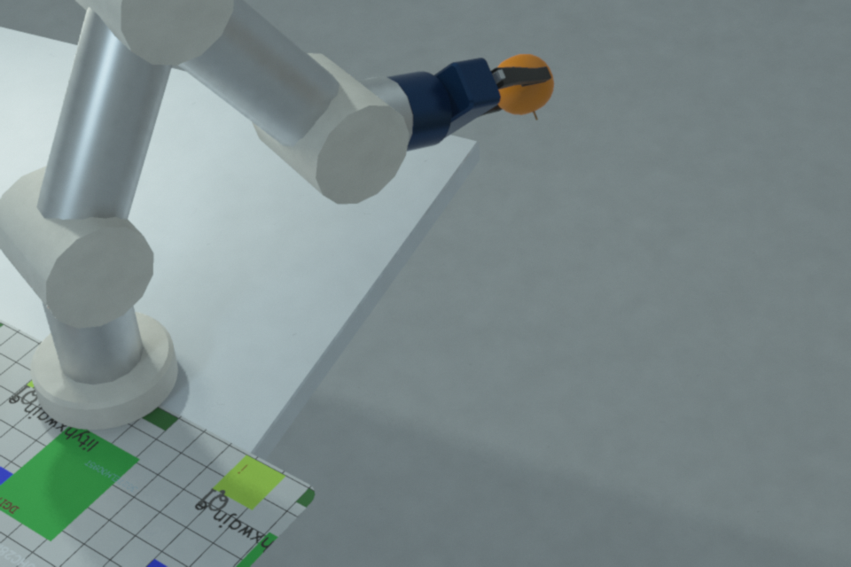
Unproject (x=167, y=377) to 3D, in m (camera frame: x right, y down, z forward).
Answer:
(-0.243, 0.089, 1.387)

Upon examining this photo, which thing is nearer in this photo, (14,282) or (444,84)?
(444,84)

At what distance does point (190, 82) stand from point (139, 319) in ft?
1.516

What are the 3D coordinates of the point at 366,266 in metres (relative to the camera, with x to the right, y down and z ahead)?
(-0.061, -0.018, 1.531)

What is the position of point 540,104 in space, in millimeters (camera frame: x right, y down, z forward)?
(120, -188, 1545)

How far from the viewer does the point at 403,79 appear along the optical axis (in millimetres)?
1418

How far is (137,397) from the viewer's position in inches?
53.55

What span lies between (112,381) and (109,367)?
0.018 metres

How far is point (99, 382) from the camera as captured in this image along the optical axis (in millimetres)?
1368

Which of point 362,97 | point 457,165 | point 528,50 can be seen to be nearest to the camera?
point 362,97

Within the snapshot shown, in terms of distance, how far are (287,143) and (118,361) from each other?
25.6 cm

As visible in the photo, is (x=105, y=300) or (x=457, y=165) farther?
(x=457, y=165)

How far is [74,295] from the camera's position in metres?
1.266

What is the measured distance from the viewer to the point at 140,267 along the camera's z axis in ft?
4.246

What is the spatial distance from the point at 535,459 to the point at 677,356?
34.3cm

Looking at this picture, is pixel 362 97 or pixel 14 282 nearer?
pixel 362 97

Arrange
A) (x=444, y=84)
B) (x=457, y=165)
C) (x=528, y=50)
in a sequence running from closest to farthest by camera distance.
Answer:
(x=444, y=84) → (x=457, y=165) → (x=528, y=50)

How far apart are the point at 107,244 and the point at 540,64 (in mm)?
518

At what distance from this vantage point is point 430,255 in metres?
2.785

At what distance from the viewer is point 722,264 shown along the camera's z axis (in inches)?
107.51

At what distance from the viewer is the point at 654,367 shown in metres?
2.539

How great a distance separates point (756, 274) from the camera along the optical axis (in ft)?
8.880

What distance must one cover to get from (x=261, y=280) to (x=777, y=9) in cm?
219.0
